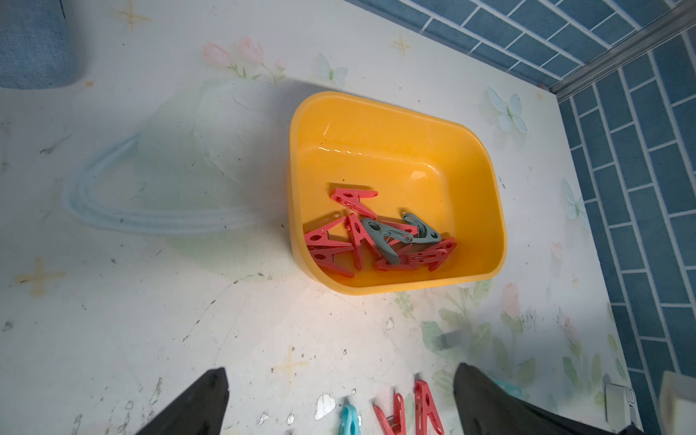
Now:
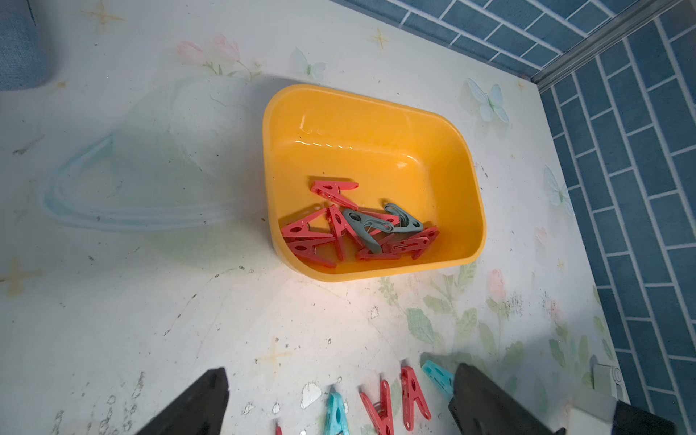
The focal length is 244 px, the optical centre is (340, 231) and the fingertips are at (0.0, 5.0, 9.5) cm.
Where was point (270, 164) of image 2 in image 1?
[295, 170]
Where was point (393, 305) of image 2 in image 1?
[409, 317]
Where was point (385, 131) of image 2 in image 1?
[406, 140]
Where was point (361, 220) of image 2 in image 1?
[380, 229]
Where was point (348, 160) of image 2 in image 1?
[368, 167]
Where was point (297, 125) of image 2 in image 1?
[320, 132]
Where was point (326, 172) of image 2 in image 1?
[346, 179]
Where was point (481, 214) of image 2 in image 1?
[502, 228]
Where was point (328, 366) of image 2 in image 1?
[343, 378]
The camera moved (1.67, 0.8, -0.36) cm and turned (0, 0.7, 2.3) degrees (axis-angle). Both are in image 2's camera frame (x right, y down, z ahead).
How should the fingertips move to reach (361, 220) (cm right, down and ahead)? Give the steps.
Match in image 1: (380, 229)
Lens distortion: small
Without the rotation = (380, 229) rotated by (0, -0.7, -2.3) degrees = (377, 227)
Parallax in x = 377 - 361 = 16 px
Pixels from centre = 377 - 340 = 37 px
Depth = (focal length * move right - pixels from centre * move ahead) / parallax = (244 * 1.67 - 37 * (-0.36)) / 16 = (407.48 - (-13.32)) / 16 = 420.8 / 16 = 26.3 cm
Right of the camera = (x - centre x) * depth / focal length = (361 - 340) * 26.3 / 244 = 2.3 cm
Down from the camera = (y - centre y) * depth / focal length = (220 - 231) * 26.3 / 244 = -1.2 cm
Offset = (right, down, depth) - fingertips = (2.3, -1.2, 26.3) - (0.0, 5.0, 9.5) = (2.3, -6.2, 16.8) cm
Would closing now pinch that exact spot? no
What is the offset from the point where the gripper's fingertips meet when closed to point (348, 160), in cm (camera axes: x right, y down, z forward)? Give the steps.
Match in image 1: (368, 167)
Lens distortion: small
Without the rotation = (368, 167) rotated by (0, -0.7, -2.3) degrees = (362, 166)
Parallax in x = 362 - 348 = 14 px
Pixels from centre = 362 - 340 = 22 px
Depth = (focal length * move right - pixels from centre * move ahead) / parallax = (244 * 1.67 - 22 * (-0.36)) / 14 = (407.48 - (-7.92)) / 14 = 415.4 / 14 = 29.7 cm
Right of the camera ≈ 1.0 cm
Down from the camera ≈ -8.1 cm
Offset = (right, down, depth) - fingertips = (1.0, -8.1, 29.7) - (0.0, 5.0, 9.5) = (1.0, -13.1, 20.2) cm
Would closing now pinch that exact spot? no
